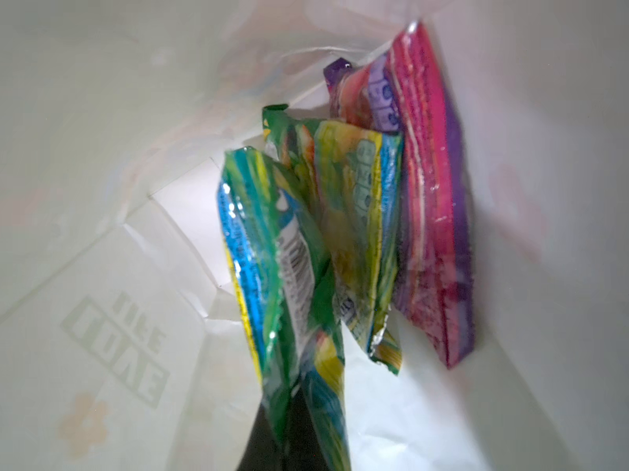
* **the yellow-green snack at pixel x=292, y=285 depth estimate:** 3 inches
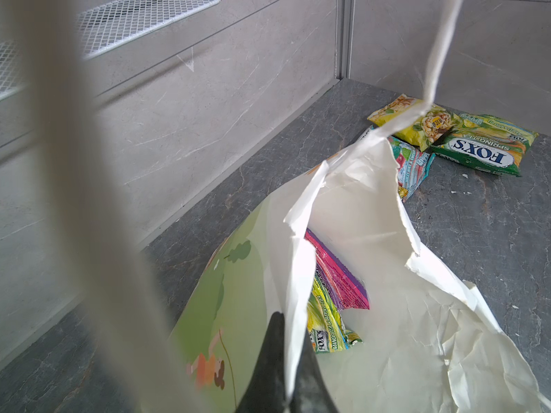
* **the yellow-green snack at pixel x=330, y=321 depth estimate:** 10 inches
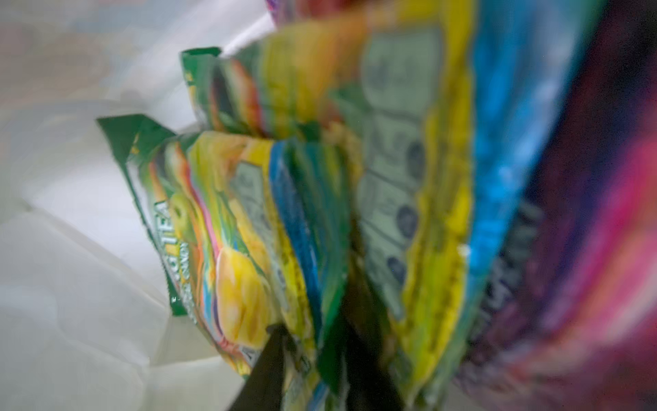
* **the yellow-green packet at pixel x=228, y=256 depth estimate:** 4 inches
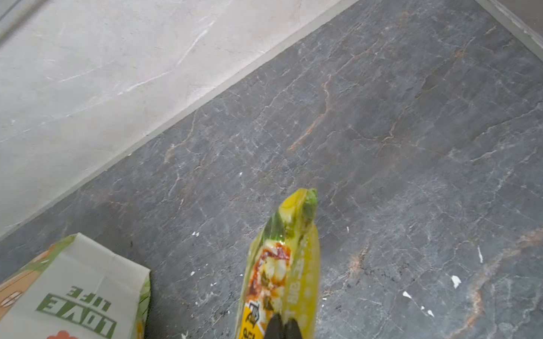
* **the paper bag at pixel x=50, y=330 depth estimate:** 10 inches
